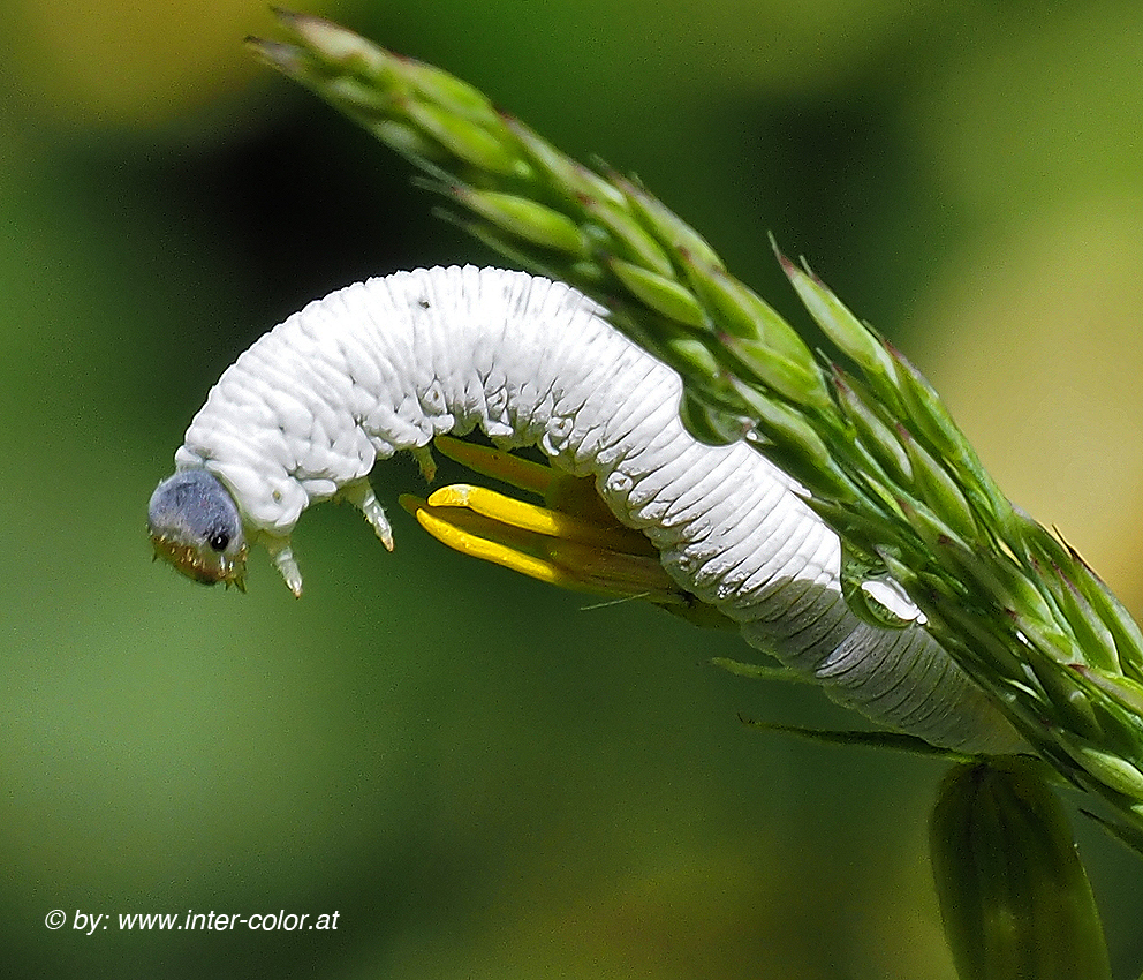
the white caterpillar distance from lens (inches): 1.5
